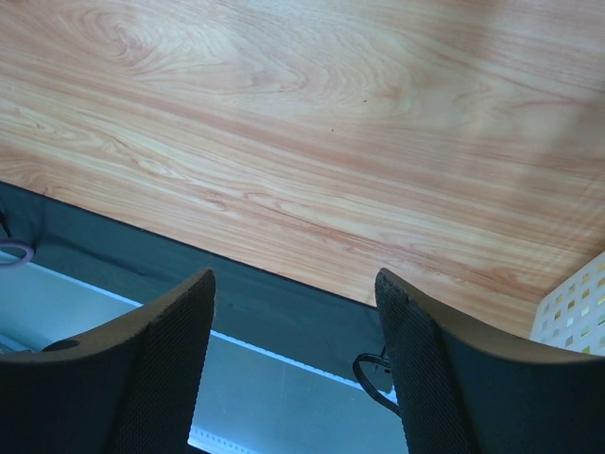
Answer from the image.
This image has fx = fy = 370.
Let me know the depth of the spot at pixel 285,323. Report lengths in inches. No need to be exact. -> around 14 inches
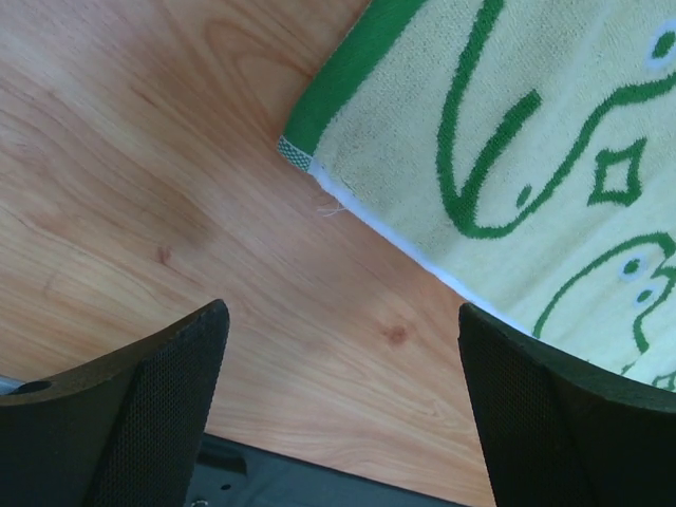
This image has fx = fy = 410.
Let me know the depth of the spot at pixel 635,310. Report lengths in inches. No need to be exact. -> around 11 inches
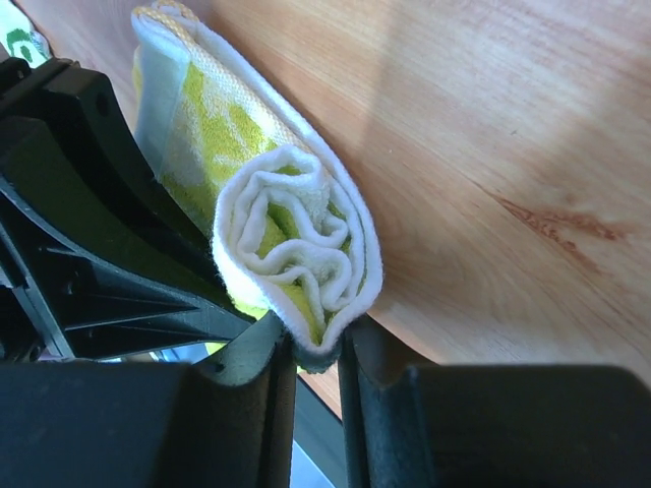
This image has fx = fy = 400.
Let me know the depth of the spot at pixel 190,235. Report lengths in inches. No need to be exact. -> around 6 inches
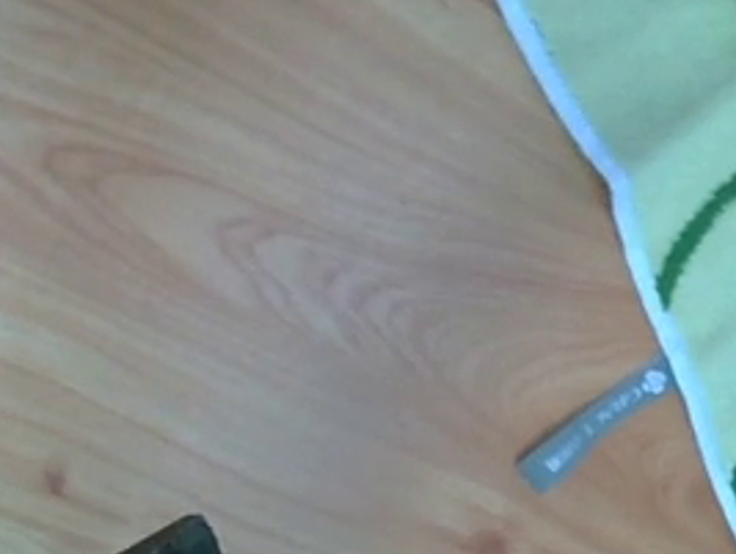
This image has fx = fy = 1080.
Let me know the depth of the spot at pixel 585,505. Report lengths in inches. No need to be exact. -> around 13 inches
